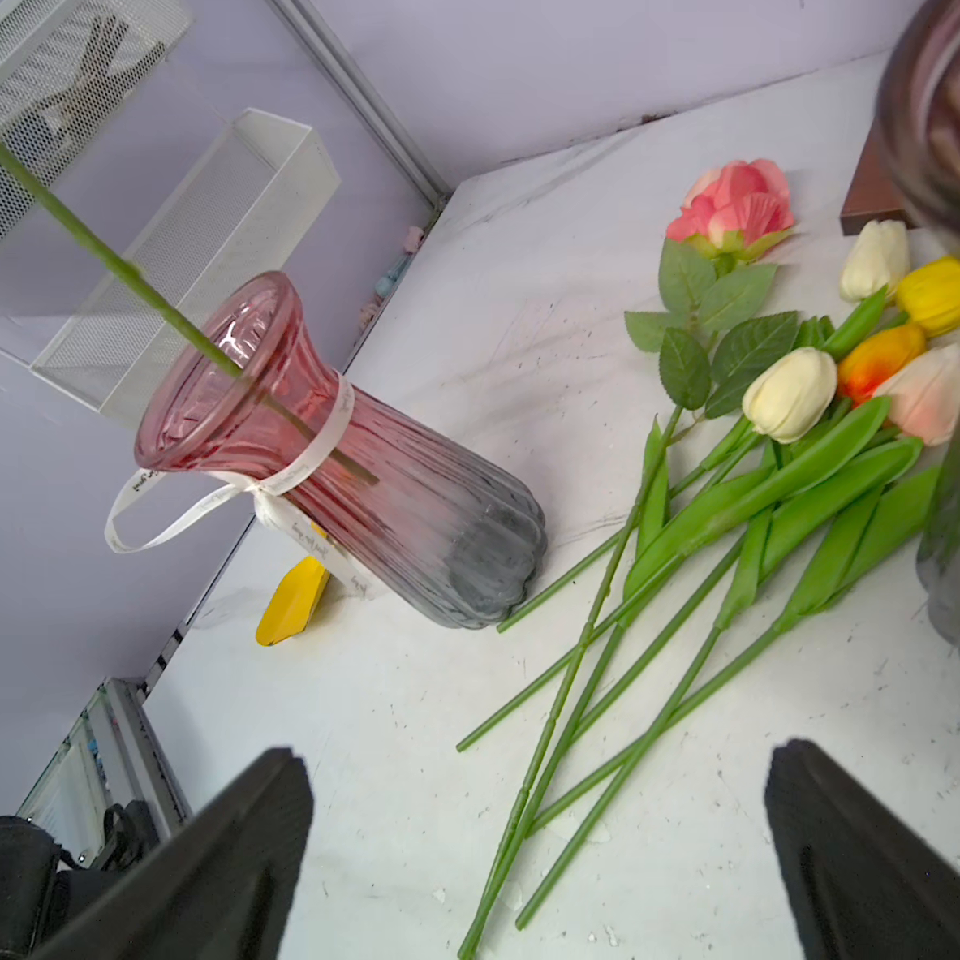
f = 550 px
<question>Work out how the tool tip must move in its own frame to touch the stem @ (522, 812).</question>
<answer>0.007 m to the left, 0.188 m down, 0.114 m forward.</answer>
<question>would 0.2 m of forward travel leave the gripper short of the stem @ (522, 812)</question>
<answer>No.</answer>
